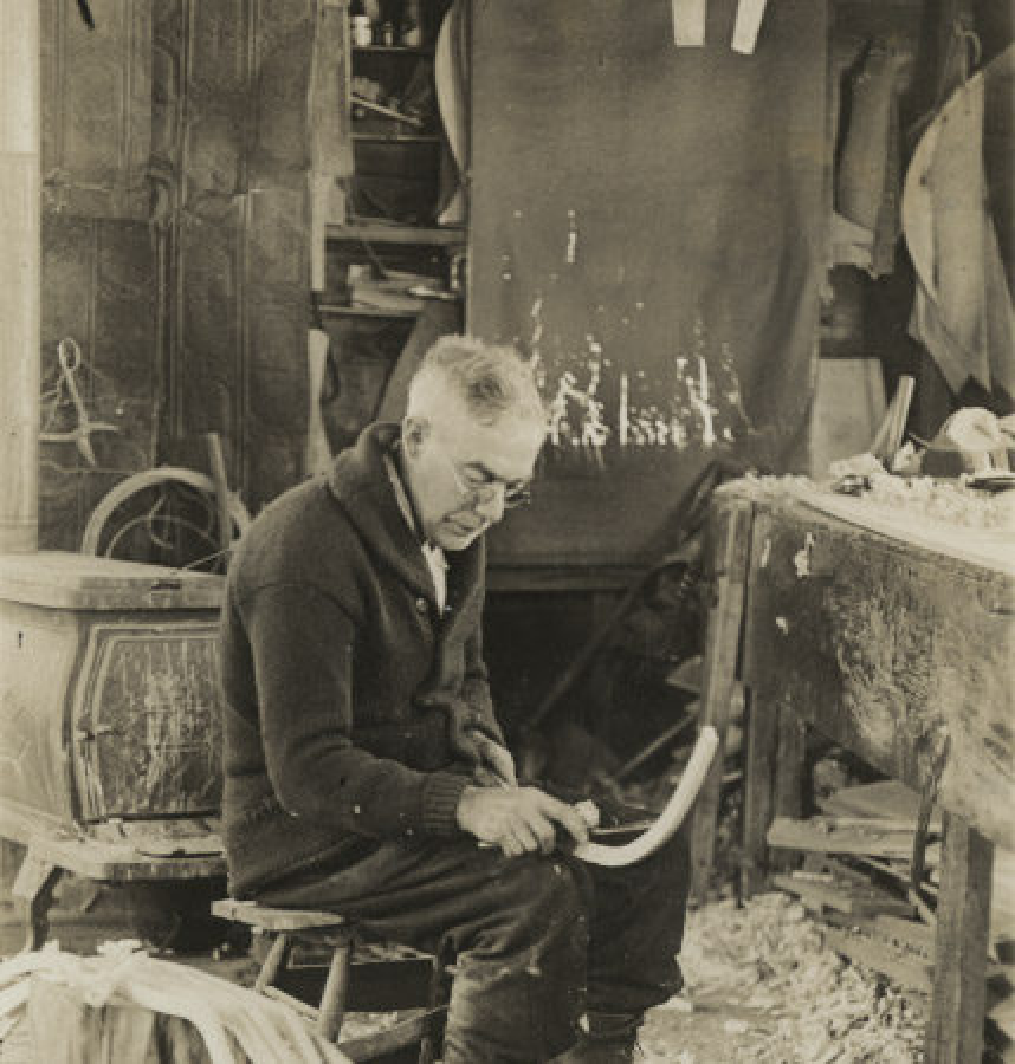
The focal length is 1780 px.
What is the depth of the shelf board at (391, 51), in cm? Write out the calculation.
Opposite edges: (352, 51), (429, 53)
True size: about 29.2 cm
Apparent size = sqrt((429 - 352)^2 + (53 - 51)^2) = 77 px
Depth = focal length * true size / apparent size = 1780 * 29.2 / 77 = 675.0 cm
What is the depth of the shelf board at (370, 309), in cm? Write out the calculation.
Opposite edges: (317, 309), (420, 309)
True size: about 38.9 cm
Apparent size = 420 - 317 = 103 px
Depth = focal length * true size / apparent size = 1780 * 38.9 / 103 = 672.3 cm
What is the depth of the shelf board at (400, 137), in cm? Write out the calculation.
Opposite edges: (351, 137), (439, 139)
True size: about 33.3 cm
Apparent size = sqrt((439 - 351)^2 + (139 - 137)^2) = 88 px
Depth = focal length * true size / apparent size = 1780 * 33.3 / 88 = 673.6 cm
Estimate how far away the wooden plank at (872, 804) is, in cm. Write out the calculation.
Opposite edges: (817, 800), (940, 816)
True size: about 39.2 cm
Apparent size = sqrt((940 - 817)^2 + (816 - 800)^2) = 124 px
Depth = focal length * true size / apparent size = 1780 * 39.2 / 124 = 562.7 cm
